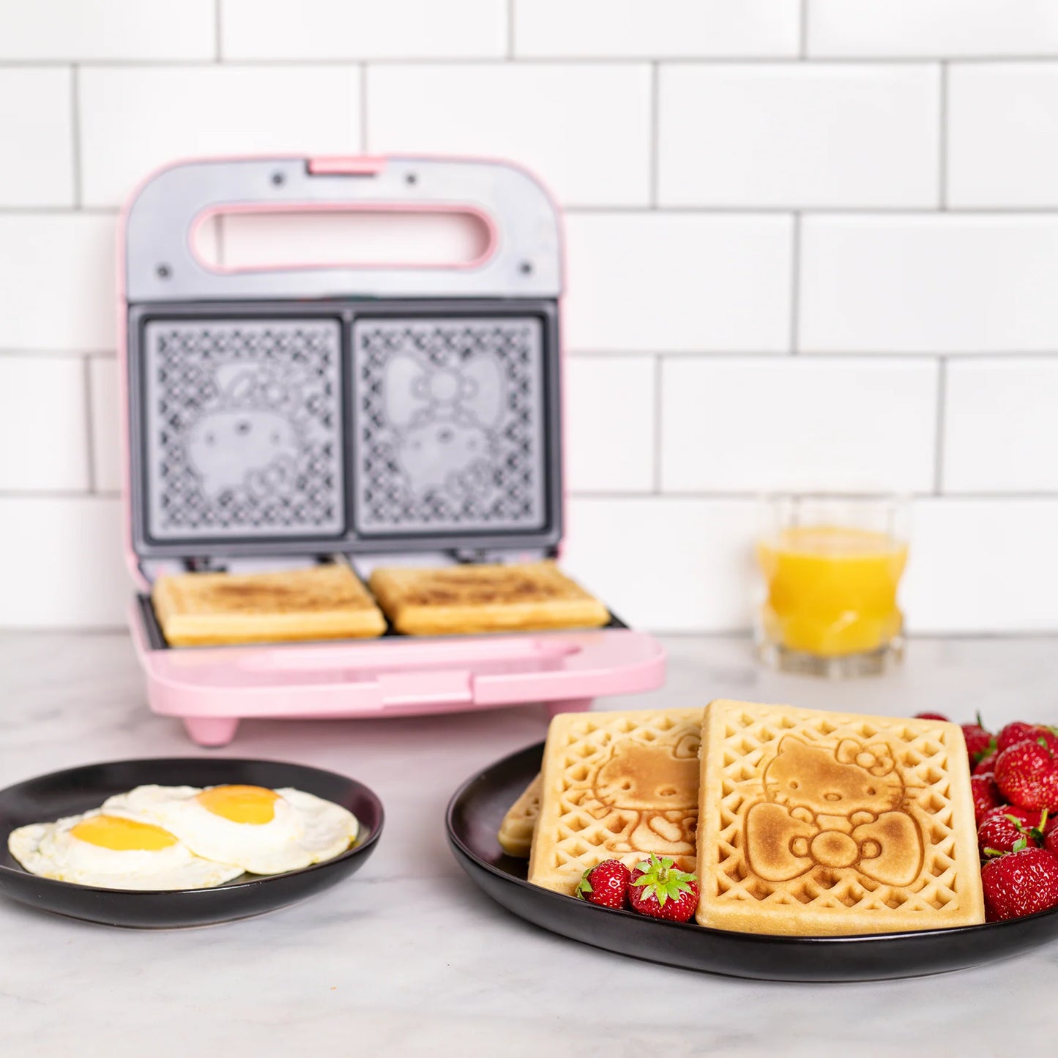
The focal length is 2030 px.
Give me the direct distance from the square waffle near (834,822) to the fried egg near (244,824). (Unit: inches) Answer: Looks like 8.7 inches.
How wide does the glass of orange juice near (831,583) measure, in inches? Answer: 2.9 inches or so.
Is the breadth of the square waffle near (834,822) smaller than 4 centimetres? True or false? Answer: false
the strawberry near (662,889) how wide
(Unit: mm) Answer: 25 millimetres
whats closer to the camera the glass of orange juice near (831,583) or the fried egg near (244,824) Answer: The fried egg is closer to the camera.
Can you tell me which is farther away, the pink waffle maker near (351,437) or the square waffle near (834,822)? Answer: the pink waffle maker
